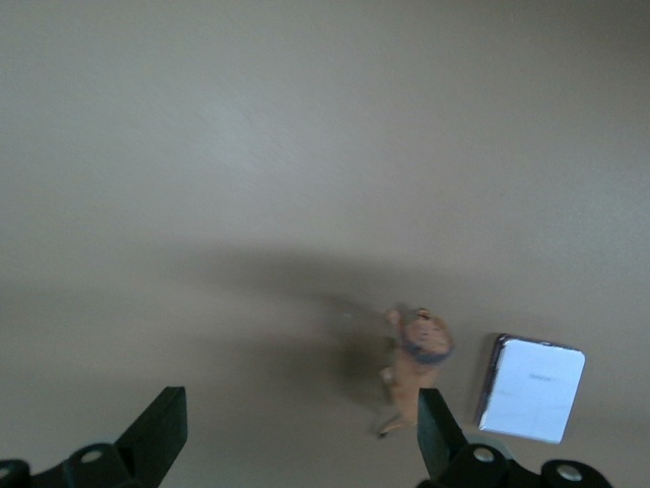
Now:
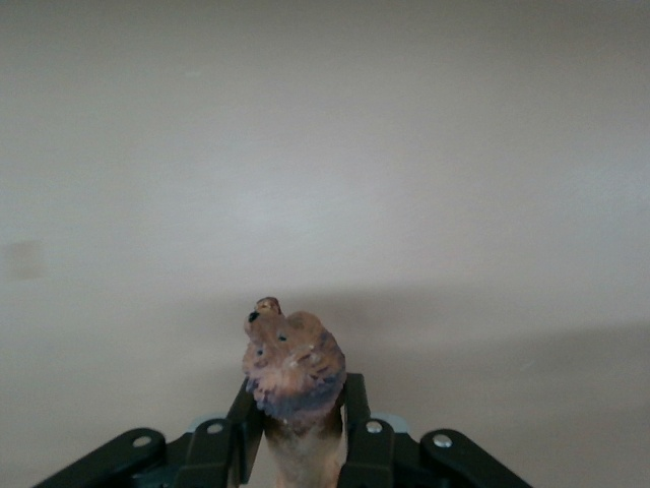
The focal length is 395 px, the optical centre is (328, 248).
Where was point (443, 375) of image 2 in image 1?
[260, 304]
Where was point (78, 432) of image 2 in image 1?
out of view
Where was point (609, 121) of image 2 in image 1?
[494, 97]
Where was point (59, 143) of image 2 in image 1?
out of view
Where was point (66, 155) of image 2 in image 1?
out of view
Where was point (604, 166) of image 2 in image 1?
[476, 141]
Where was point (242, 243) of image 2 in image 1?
[81, 117]
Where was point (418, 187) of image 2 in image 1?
[281, 110]
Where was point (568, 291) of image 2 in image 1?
[405, 255]
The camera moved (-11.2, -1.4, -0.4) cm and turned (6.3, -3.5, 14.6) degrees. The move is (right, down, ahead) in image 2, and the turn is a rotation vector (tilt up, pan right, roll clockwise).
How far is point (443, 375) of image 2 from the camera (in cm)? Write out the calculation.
Match in image 1: (260, 304)
Lens distortion: small
Corrected for the turn = (260, 304) rotated by (-6.3, 3.5, -14.6) degrees = (305, 361)
Parallax in x = 305 - 443 = -138 px
Pixels from centre = 305 - 328 = -23 px
Depth = (focal length * move right - pixels from centre * move ahead) / parallax = (395 * (-11.2) - (-23) * (-0.4)) / (-138) = (-4424 - 9.2) / (-138) = -4433.2 / (-138) = 32.1 cm
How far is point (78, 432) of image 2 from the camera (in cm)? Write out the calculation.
Match in image 1: out of view, so can't triangulate
Estimated depth ~ 30.5 cm
